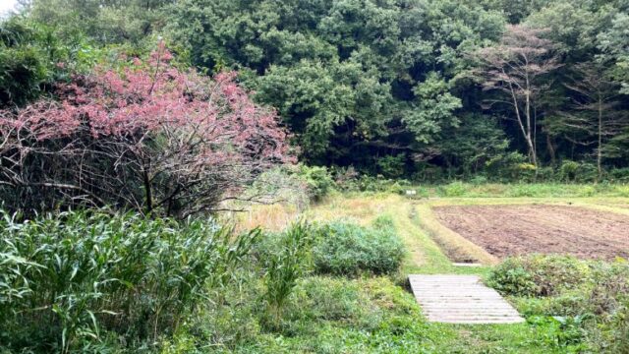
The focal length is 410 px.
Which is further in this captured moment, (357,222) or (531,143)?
(531,143)

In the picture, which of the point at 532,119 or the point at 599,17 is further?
the point at 532,119

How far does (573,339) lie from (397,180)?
2011cm

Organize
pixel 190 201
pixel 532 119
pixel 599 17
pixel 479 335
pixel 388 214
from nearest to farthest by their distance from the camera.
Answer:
1. pixel 479 335
2. pixel 190 201
3. pixel 388 214
4. pixel 599 17
5. pixel 532 119

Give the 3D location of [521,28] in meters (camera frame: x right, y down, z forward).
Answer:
(10.88, -7.83, 21.59)

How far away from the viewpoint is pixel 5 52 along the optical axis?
16.3 ft

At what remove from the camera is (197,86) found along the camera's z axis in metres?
6.81

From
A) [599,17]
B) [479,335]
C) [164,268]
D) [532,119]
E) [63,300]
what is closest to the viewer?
[63,300]

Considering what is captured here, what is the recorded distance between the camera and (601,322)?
396 cm

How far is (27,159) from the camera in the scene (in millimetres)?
5383

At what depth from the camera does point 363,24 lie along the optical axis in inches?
950

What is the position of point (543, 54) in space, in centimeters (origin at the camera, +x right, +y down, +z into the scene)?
(1278, -682, 2288)

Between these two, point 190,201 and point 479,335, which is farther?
point 190,201

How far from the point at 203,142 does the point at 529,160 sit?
2267cm

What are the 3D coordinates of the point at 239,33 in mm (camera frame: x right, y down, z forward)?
(-3951, -7514, 21578)

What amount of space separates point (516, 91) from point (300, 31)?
12939mm

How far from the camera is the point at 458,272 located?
6.96m

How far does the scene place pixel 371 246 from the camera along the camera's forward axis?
6.88 meters

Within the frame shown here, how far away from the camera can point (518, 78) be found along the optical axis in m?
23.8

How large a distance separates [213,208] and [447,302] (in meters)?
3.84

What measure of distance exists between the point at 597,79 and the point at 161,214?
2370 centimetres

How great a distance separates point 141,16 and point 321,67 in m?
11.1

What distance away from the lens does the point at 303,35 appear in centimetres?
2214
